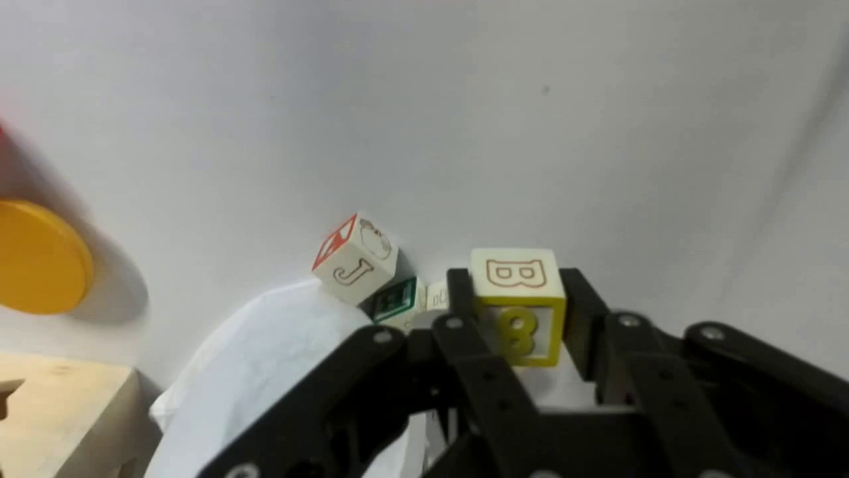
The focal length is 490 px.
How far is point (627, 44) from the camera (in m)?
0.21
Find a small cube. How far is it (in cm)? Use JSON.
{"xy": [519, 305], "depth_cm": 14.9}
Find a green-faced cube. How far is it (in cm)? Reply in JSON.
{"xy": [396, 303], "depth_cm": 26.3}
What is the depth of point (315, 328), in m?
0.23
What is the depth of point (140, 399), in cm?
33.8
